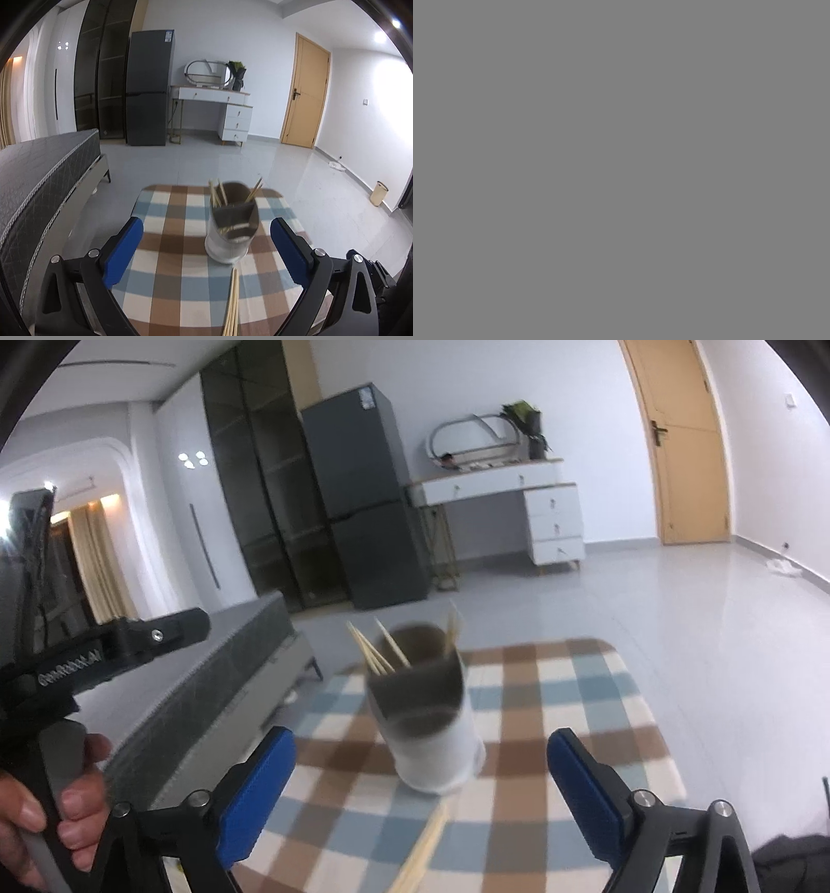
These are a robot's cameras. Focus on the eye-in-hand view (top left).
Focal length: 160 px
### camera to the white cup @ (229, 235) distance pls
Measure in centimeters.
Close to 31.9 cm.

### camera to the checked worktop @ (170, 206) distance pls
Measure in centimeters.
Close to 52.0 cm.

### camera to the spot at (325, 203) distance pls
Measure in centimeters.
Close to 119.7 cm.

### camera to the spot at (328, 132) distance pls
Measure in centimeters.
Close to 234.2 cm.

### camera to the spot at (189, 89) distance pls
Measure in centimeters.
Close to 157.2 cm.

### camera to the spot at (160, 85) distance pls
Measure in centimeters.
Close to 146.2 cm.

